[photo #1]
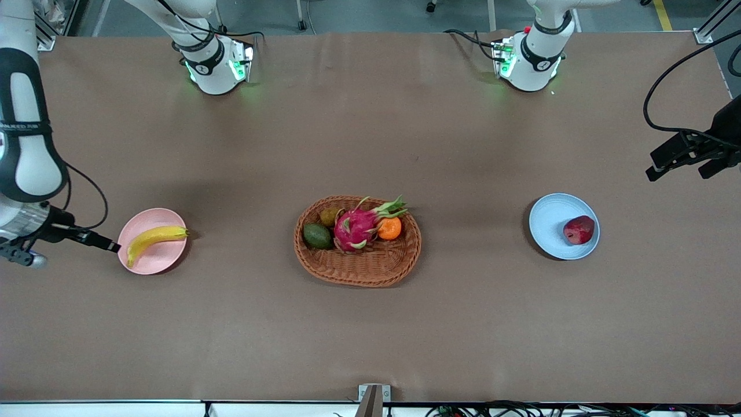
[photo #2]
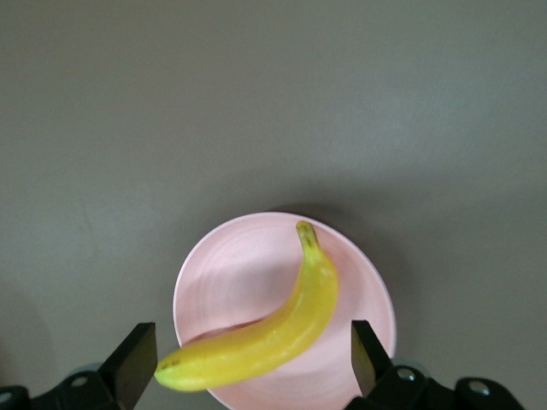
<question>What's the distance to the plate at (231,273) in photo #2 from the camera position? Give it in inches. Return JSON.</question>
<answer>{"estimate_in": 12.3}</answer>
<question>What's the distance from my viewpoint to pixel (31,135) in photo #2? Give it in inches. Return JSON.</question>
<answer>{"estimate_in": 14.2}</answer>
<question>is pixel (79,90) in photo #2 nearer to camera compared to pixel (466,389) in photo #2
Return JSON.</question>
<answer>{"estimate": false}</answer>
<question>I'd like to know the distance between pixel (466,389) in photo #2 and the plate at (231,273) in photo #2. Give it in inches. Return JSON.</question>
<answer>{"estimate_in": 9.4}</answer>
